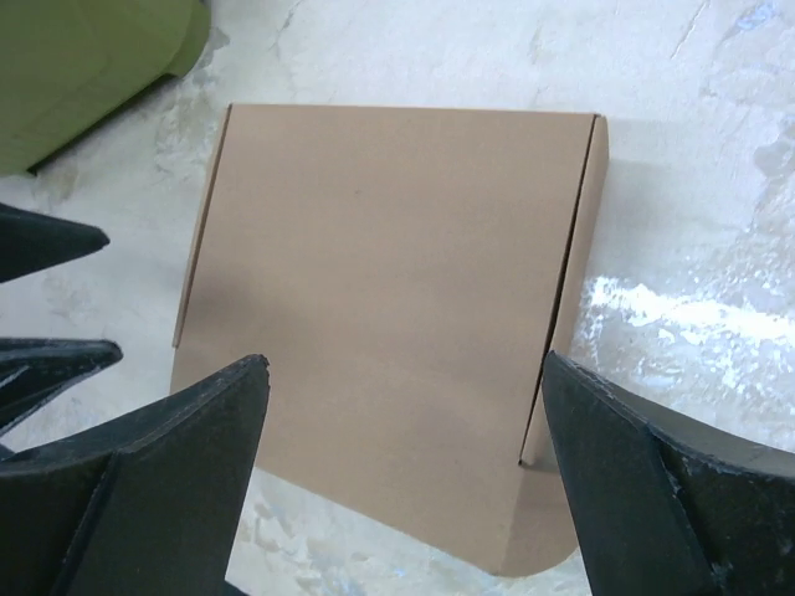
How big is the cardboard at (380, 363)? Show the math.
Real size ~ 23.7 cm
Opposite edges: (368, 514), (403, 108)
Apparent size = sqrt((403 - 368)**2 + (514 - 108)**2) = 408 px
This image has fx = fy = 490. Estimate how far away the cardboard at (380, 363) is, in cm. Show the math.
Depth = focal length * real size / apparent size = 490 * 23.7 / 408 = 28.5 cm
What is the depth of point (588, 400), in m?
0.11
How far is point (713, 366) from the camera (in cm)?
26.5
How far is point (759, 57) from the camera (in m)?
0.27
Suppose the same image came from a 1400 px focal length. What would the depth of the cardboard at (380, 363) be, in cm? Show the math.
Depth = focal length * real size / apparent size = 1400 * 23.7 / 408 = 81.3 cm
